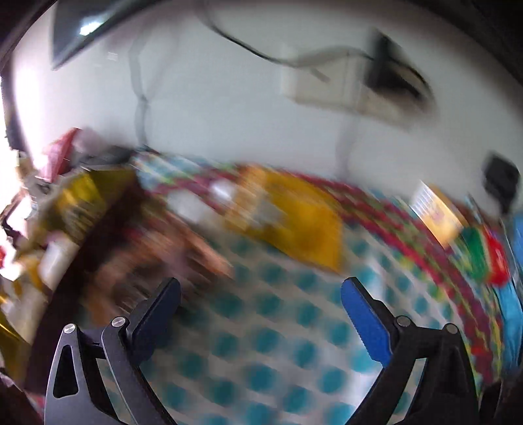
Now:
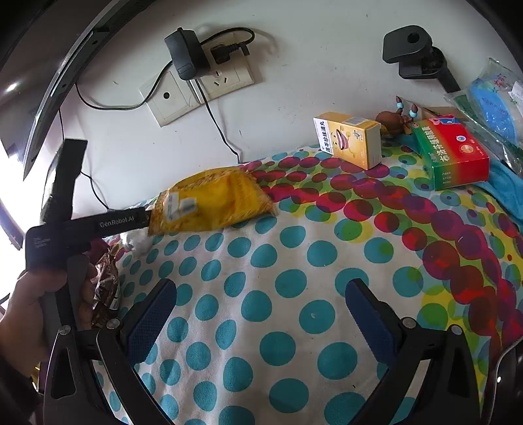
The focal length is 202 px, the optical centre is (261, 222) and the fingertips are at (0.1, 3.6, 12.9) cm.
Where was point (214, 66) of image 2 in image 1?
[383, 88]
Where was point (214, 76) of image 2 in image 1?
[376, 95]
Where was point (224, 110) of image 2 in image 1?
[361, 129]
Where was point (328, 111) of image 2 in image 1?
[435, 185]
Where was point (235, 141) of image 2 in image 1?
[350, 159]
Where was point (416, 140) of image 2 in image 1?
[471, 237]
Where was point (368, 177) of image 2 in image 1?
[441, 250]
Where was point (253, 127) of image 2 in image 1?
[371, 160]
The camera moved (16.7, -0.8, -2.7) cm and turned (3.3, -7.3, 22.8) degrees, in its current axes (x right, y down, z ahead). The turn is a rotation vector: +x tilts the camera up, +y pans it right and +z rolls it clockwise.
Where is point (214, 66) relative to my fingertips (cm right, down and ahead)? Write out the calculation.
In image 1: (383, 88)
Lens distortion: too large to triangulate
Depth by eye ~ 20.6 cm
Right of the camera ~ -6.2 cm
Down from the camera ~ -20.9 cm
From the fingertips = (right, down, depth) - fingertips = (-6.2, -20.9, 20.6) - (0.1, 3.6, 12.9) = (-6.3, -24.5, 7.7) cm
Between the fingers? no
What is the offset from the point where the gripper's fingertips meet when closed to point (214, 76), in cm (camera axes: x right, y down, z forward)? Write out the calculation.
In image 1: (376, 95)
Lens distortion: too large to triangulate
Depth by eye ~ 21.8 cm
Right of the camera ~ -6.4 cm
Down from the camera ~ -19.9 cm
From the fingertips = (right, down, depth) - fingertips = (-6.4, -19.9, 21.8) - (0.1, 3.6, 12.9) = (-6.5, -23.5, 8.9) cm
Between the fingers? no
